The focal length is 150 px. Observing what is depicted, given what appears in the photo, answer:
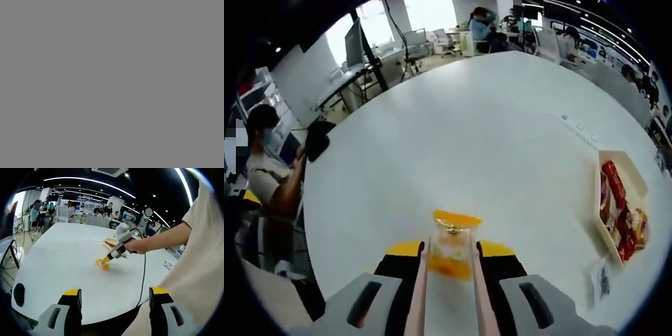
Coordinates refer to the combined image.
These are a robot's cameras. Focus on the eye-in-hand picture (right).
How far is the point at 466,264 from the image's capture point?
13.7 cm

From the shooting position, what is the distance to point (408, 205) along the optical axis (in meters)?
0.190

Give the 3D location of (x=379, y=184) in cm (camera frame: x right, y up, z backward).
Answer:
(-11.3, -1.8, -21.5)

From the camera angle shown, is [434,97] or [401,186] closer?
[401,186]

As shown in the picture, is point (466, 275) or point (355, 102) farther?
point (355, 102)

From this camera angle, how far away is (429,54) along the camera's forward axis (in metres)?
1.840

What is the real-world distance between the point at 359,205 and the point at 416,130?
6.59 inches

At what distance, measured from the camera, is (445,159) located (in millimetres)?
220

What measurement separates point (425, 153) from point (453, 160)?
50 mm

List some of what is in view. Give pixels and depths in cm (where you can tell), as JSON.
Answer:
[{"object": "small packet", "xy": [598, 280]}, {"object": "white table", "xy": [504, 132], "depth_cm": 23.5}, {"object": "shallow cream tray", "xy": [608, 210]}]

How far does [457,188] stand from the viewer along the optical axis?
192 millimetres

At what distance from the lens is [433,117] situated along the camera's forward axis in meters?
0.284

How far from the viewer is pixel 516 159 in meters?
0.202

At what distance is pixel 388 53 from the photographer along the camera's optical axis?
133.3cm

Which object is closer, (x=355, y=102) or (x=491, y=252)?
(x=491, y=252)

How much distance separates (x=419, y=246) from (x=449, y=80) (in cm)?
44.0

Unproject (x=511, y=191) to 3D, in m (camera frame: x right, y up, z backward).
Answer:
(0.078, -0.023, -0.179)

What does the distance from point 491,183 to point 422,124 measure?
17.9cm
